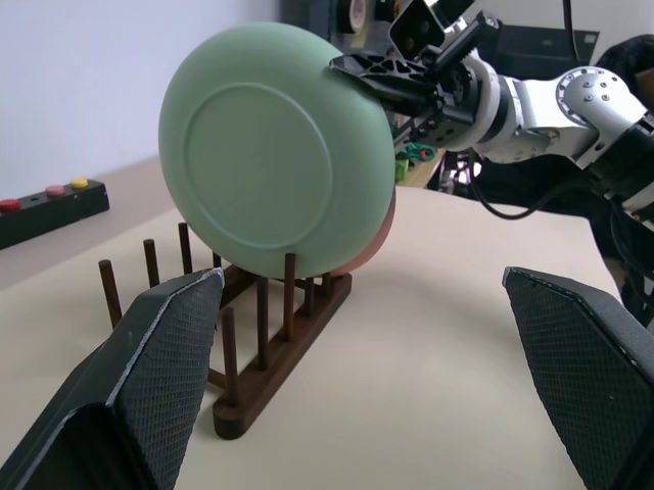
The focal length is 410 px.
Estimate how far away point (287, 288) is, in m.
0.296
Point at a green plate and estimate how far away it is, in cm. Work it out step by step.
Position in the image: (278, 157)
Edge pixels: (197, 49), (353, 256)
Span in pixels = √((353 - 197)² + (256 - 49)²) = 259 px
Actual span ≈ 17.1 cm
Distance from the camera = focal length · actual span / span in pixels = 410 · 17.1 / 259 = 27.1 cm
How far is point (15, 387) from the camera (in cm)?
27.3
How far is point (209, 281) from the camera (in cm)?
9.5
